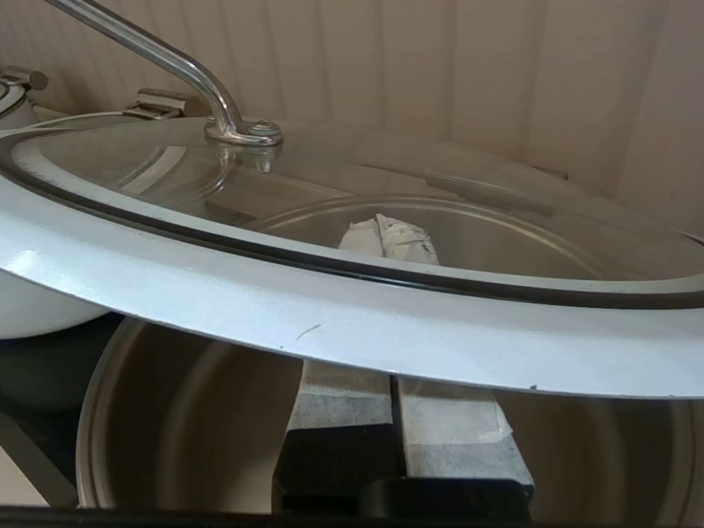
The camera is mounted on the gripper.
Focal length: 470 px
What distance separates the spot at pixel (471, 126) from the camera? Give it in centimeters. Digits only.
46.6

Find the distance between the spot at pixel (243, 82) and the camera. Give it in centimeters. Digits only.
62.8

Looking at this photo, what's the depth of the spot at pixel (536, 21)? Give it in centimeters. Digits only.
37.4

